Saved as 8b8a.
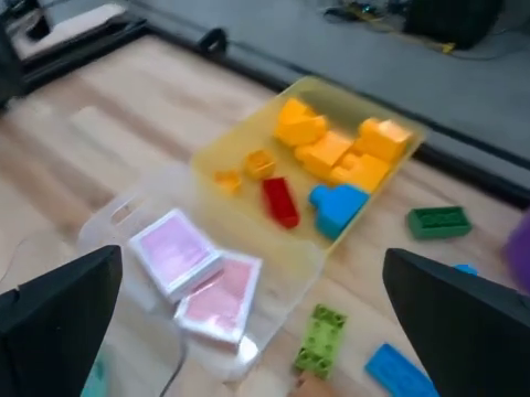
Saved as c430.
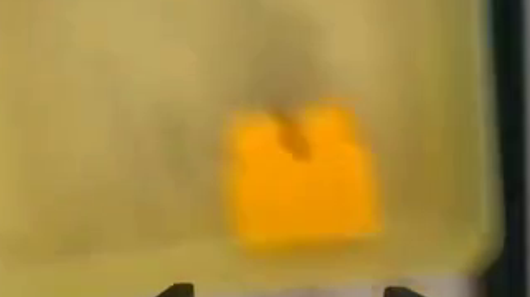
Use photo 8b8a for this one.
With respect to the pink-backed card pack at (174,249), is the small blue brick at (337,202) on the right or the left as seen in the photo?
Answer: right
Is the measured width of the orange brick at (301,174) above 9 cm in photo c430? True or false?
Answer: False
